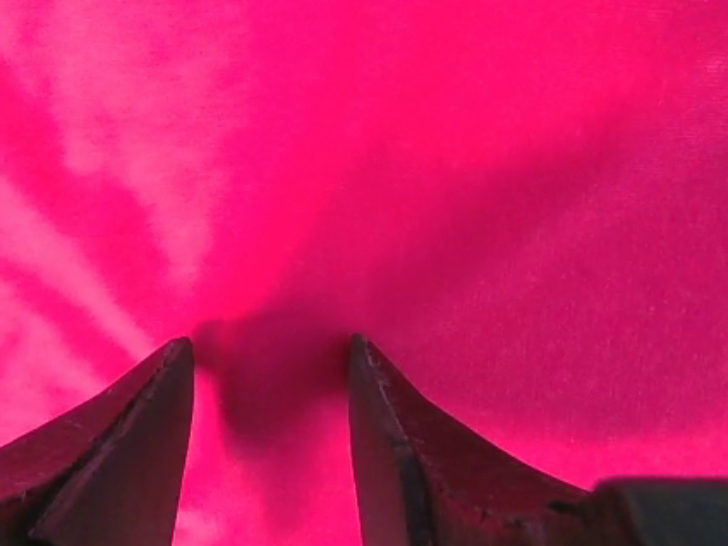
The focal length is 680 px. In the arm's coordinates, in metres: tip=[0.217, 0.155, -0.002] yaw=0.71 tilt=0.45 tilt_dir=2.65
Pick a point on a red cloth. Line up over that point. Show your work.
Red cloth: at (490, 122)
Where the gripper would land: (268, 358)
Offset right in the picture ~ 0.041 m
Offset up in the picture ~ 0.053 m
Picture right, in the arm's axes = (cos(yaw), sin(yaw)) = (cos(0.71), sin(0.71)) = (0.758, 0.652)
Picture up, in the arm's axes = (-sin(yaw), cos(yaw)) = (-0.652, 0.758)
Move = offset right * picture right + offset up * picture up = 0.041 * (0.758, 0.652) + 0.053 * (-0.652, 0.758) = (-0.003, 0.067) m
Target = tip + move = (0.217, 0.155) + (-0.003, 0.067) = (0.214, 0.222) m
Length of the move = sqrt((-0.003)**2 + 0.067**2) = 0.067 m
Lined up already (within 0.02 m)? 0.067 >= 0.02, so no
